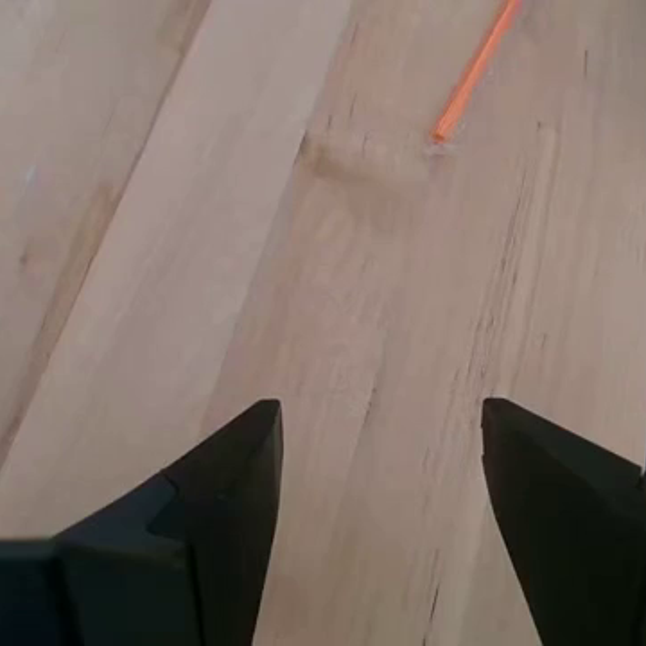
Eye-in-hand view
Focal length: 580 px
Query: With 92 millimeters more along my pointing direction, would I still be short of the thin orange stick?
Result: yes
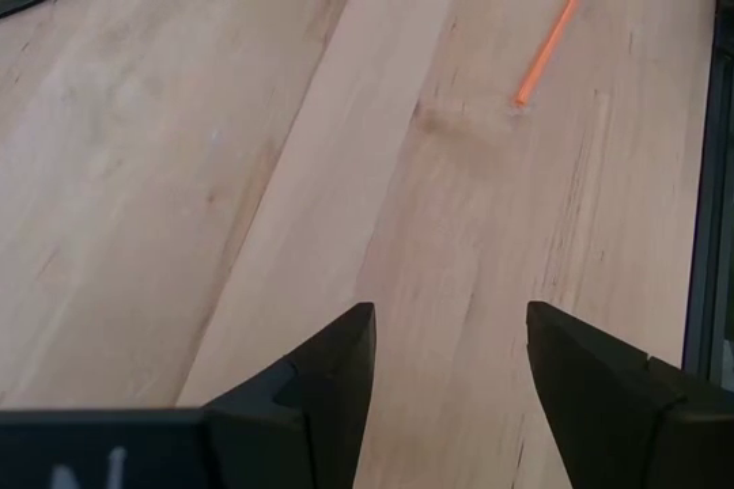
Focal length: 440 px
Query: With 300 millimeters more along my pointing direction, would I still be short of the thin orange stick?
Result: no
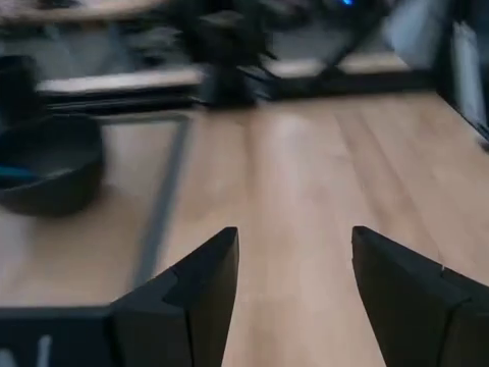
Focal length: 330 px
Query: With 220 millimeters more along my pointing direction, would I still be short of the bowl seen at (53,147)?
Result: yes
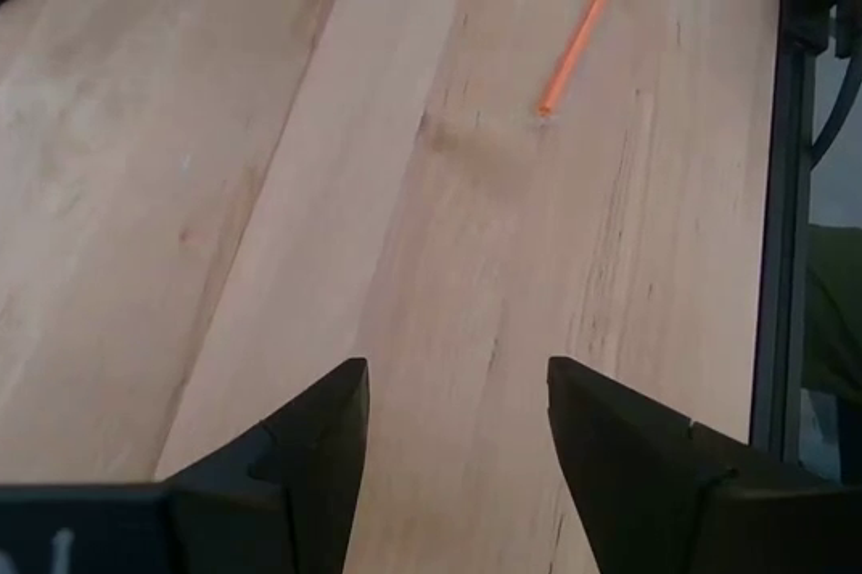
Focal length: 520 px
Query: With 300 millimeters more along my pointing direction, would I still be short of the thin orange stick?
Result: no
